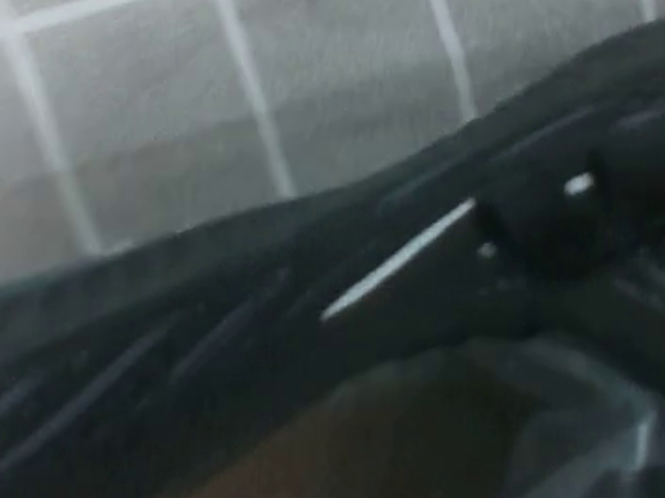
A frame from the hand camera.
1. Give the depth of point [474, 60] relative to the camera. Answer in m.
0.226 m
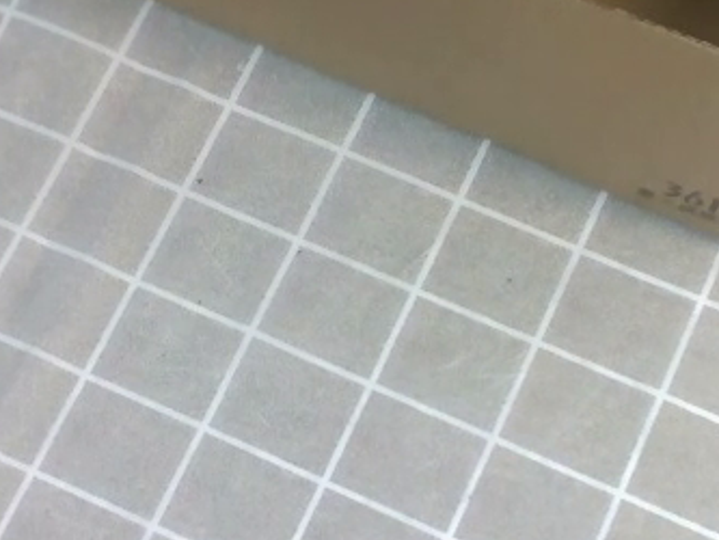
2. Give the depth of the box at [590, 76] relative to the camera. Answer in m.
0.403 m
